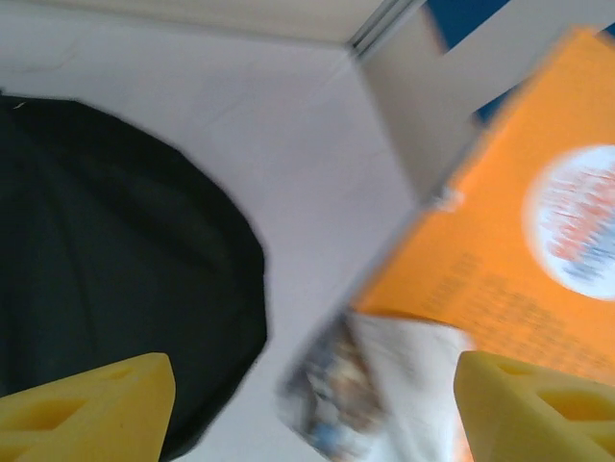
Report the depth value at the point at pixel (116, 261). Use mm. 286
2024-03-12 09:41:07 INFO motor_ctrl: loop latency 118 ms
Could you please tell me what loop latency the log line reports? The log line reports a loop latency of 118 ms.
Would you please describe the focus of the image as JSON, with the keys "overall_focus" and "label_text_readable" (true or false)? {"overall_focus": "blurry", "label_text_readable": false}
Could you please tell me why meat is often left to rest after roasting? Resting lets the juices settle back into the meat, so less is lost when it is carved.
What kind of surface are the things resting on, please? A plain, pale surface
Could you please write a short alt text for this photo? Two yellow gripper fingers frame a black fabric-like item and a blurry orange item with a round white label on a pale surface.
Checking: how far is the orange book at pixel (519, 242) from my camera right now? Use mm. 122
